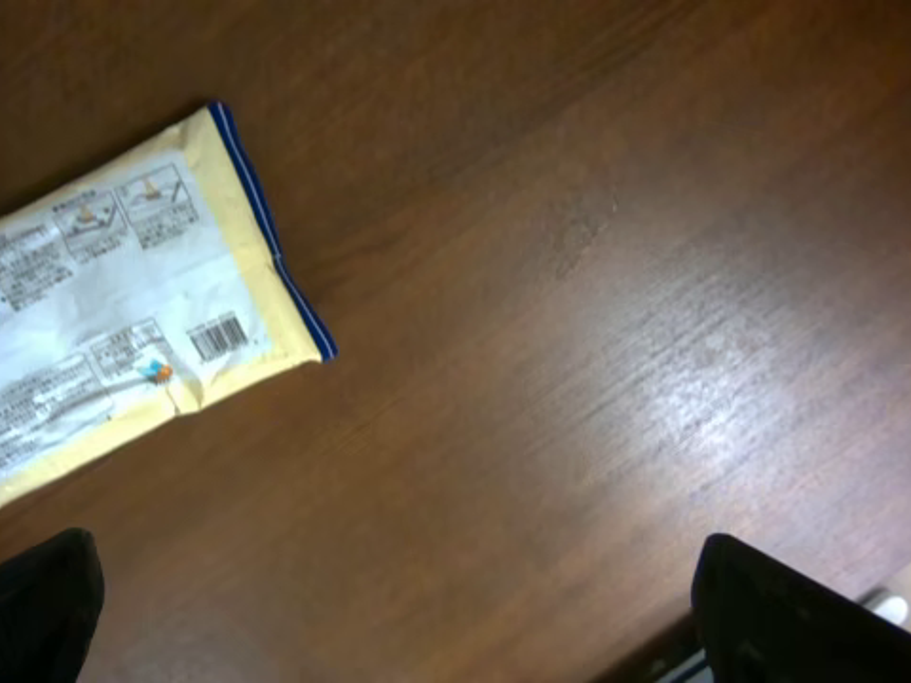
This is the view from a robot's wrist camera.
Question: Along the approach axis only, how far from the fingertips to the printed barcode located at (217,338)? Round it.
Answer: approx. 0.21 metres

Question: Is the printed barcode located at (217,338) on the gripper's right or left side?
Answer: left

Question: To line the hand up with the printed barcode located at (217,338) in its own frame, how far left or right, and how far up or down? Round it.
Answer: 0.09 metres left and 0.06 metres down

